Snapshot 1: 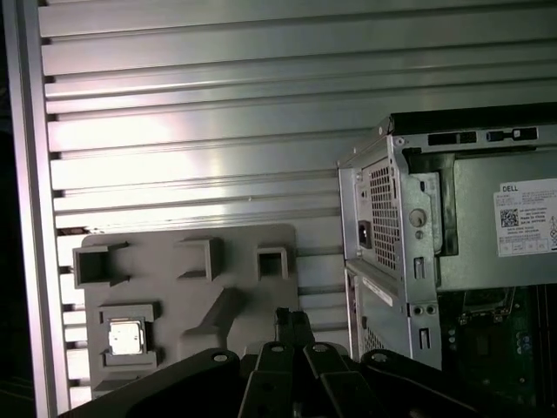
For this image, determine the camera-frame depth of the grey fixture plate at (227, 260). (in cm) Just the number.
35.1
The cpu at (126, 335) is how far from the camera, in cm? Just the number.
33.8
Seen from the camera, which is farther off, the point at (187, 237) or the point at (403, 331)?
point at (187, 237)
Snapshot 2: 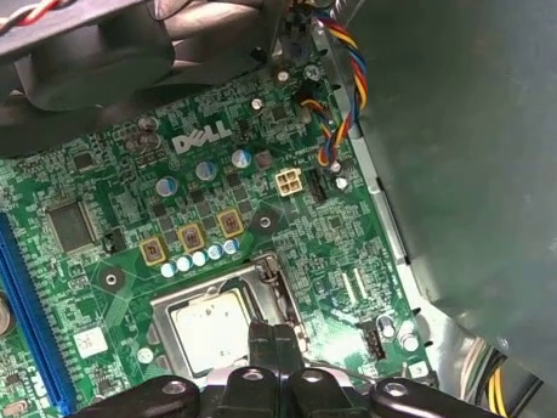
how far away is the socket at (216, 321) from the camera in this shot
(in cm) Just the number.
21.7
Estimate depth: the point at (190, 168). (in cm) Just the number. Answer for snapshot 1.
35.6
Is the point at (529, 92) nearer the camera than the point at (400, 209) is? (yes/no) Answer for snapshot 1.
No
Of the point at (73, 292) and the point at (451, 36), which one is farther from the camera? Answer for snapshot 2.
point at (73, 292)
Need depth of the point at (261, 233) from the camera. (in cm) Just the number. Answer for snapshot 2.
22.2
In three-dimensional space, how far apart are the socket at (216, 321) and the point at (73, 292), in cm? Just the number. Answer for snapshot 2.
6.8
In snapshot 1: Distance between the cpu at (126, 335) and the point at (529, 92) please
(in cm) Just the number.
47.7
